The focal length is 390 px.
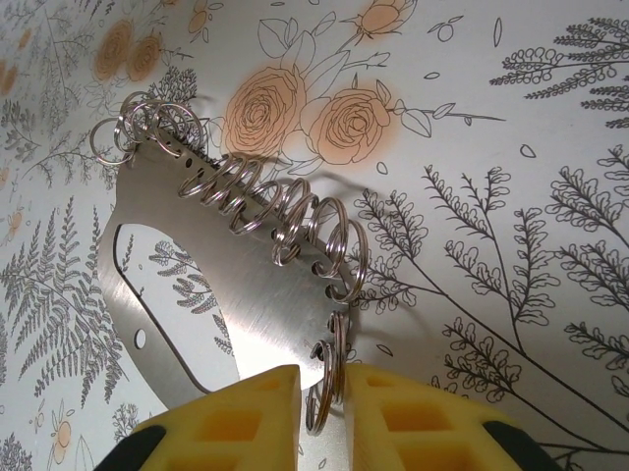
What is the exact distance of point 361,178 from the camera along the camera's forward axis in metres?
0.115

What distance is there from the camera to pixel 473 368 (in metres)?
0.088

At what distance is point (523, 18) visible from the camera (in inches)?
3.90

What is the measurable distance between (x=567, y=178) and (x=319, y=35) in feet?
0.316

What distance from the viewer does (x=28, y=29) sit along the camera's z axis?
0.332 meters

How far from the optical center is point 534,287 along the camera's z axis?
0.085 m

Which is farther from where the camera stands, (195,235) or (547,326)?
(195,235)

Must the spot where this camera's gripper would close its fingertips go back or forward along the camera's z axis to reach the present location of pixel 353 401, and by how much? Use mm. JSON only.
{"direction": "back", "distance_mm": 20}

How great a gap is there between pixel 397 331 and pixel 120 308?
128 millimetres

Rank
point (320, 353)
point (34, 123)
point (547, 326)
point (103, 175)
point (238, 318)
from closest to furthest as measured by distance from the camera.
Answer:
point (547, 326) → point (320, 353) → point (238, 318) → point (103, 175) → point (34, 123)

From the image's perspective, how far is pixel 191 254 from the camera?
149 mm

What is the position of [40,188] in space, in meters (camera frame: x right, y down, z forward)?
(-0.178, -0.030, 0.244)

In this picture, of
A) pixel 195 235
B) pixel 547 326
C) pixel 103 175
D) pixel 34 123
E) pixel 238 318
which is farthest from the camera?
pixel 34 123

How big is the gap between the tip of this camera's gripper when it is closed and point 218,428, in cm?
2.9

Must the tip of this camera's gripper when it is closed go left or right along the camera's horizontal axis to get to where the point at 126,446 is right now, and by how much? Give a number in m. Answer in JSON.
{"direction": "left", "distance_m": 0.030}

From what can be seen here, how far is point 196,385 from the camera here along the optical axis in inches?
5.26

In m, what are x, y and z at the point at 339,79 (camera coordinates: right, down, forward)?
(0.007, -0.052, 0.128)

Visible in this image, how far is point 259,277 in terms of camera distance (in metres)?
0.127

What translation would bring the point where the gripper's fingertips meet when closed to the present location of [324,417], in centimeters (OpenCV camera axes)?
(0.1, 1.3, 0.9)

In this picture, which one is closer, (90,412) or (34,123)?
(90,412)

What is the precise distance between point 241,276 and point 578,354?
0.319 ft

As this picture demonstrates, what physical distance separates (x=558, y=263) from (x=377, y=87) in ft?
0.236

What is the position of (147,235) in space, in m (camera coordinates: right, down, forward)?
(-0.075, 0.000, 0.168)

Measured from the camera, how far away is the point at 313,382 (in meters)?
0.108

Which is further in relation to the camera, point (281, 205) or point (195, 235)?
point (195, 235)

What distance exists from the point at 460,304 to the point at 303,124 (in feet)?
0.259

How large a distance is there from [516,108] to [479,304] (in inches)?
1.96
